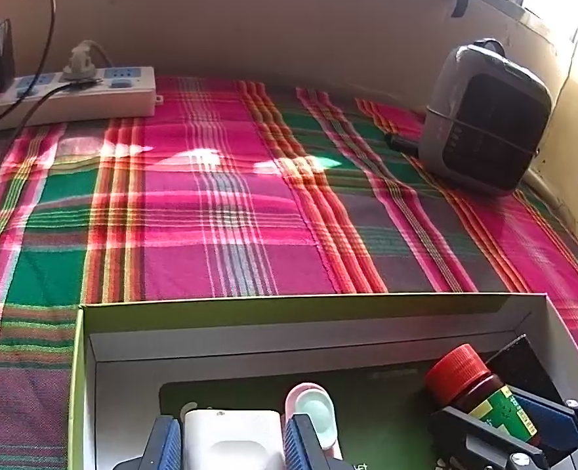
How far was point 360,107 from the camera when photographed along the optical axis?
18.31 inches

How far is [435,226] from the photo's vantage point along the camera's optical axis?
0.29 metres

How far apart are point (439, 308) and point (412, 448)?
0.07 metres

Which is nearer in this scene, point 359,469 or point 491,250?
point 359,469

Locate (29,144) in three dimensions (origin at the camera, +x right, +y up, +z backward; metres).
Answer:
(-0.192, 0.080, -0.260)

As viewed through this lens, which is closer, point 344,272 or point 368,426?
point 368,426

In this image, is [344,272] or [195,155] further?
[195,155]

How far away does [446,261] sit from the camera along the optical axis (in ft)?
0.86

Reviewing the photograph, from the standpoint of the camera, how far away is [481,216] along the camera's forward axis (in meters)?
0.34

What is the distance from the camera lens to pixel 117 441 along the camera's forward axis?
12.0 centimetres

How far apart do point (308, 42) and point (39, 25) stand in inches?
12.38

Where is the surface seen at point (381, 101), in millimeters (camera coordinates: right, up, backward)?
(126, 182, -516)

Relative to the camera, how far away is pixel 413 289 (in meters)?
0.23

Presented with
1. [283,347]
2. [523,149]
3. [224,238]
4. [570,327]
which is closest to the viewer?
[283,347]

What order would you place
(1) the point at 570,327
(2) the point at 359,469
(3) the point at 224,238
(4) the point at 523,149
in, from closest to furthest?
1. (2) the point at 359,469
2. (3) the point at 224,238
3. (1) the point at 570,327
4. (4) the point at 523,149

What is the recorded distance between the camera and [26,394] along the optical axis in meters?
0.12

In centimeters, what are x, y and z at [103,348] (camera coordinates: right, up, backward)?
(-7.0, -4.2, -13.7)

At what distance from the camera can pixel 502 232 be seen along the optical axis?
329mm

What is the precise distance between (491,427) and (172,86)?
399mm

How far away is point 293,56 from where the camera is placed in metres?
0.46

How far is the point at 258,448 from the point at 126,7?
0.46m

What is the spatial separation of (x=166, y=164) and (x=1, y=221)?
0.12 meters

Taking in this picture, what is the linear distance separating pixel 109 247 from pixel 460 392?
18.0cm
